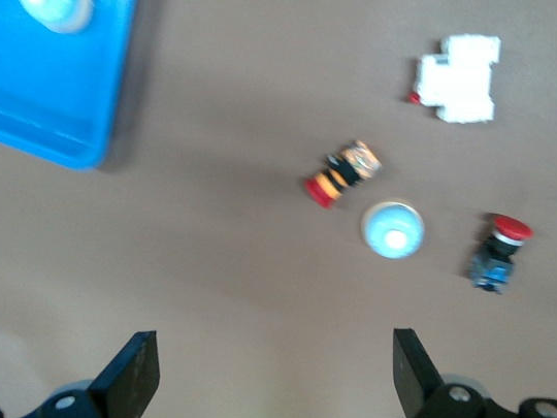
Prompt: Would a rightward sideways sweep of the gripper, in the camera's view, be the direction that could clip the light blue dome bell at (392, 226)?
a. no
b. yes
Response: b

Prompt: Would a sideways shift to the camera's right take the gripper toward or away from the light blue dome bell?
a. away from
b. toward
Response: b

